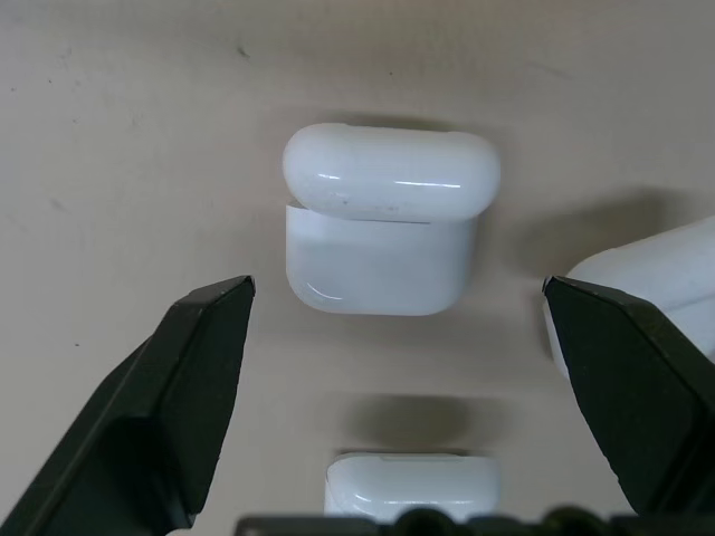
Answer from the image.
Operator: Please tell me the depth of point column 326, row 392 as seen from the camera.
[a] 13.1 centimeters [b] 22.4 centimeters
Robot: a
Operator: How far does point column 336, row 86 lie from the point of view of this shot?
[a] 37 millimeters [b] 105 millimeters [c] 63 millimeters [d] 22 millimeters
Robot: b
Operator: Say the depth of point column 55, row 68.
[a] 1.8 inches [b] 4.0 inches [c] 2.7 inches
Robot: b
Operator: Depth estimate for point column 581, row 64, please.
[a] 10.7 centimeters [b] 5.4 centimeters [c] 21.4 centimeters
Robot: a
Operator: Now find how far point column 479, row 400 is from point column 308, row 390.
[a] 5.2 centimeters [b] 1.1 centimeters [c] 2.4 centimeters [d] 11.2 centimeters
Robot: a
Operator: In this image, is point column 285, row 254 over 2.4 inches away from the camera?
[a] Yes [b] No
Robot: a
